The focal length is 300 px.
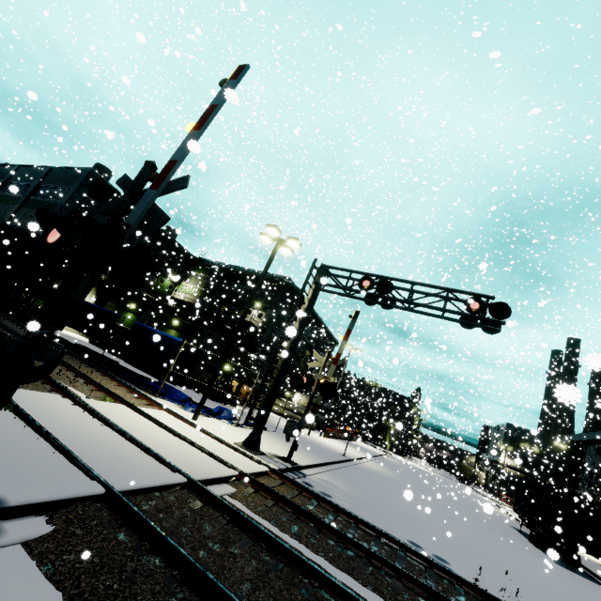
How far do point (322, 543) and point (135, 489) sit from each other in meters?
4.44

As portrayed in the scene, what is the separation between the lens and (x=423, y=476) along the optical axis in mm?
39219

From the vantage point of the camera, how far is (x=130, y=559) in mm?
3984

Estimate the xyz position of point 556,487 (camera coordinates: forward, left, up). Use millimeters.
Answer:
(58094, -49470, -36218)

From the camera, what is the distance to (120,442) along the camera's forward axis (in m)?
7.38

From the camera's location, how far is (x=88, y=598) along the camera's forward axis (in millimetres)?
3320

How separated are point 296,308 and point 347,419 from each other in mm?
60977

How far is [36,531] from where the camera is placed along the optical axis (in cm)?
386

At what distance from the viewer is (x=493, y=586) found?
9.30 metres

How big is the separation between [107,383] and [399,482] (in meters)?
22.5

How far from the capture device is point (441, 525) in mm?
14859

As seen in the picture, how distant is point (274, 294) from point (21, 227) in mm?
23907

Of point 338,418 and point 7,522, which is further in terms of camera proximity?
point 338,418

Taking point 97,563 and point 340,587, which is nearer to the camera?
point 97,563

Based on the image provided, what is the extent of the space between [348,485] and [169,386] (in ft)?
36.4

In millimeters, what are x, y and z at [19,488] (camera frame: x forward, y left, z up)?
(4156, 3890, -2604)

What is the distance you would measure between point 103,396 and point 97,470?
258 inches

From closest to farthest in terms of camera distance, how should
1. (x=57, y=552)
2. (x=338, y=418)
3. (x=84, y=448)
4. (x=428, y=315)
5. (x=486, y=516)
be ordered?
1. (x=57, y=552)
2. (x=84, y=448)
3. (x=428, y=315)
4. (x=486, y=516)
5. (x=338, y=418)

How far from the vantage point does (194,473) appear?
731cm

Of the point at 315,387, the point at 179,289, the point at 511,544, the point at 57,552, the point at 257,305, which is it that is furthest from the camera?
the point at 179,289

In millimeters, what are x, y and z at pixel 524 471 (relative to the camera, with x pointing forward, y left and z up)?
(59469, -44323, -33916)

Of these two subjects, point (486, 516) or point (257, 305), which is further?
point (257, 305)

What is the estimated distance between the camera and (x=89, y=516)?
175 inches
